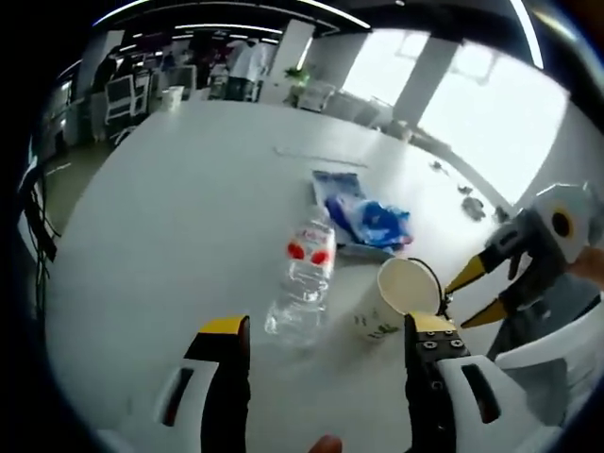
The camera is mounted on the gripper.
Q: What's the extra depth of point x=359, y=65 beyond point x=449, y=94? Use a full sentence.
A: Point x=359, y=65 is more remote from the camera than point x=449, y=94 by 127.0cm.
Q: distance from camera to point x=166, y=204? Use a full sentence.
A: As far as I can tell, point x=166, y=204 is 22.9cm from the camera.
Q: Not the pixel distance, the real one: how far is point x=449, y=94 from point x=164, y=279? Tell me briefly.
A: The real-world distance between point x=449, y=94 and point x=164, y=279 is approximately 312.3cm.
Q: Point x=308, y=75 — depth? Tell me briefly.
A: The camera's distance to point x=308, y=75 comes out to 262.2cm.
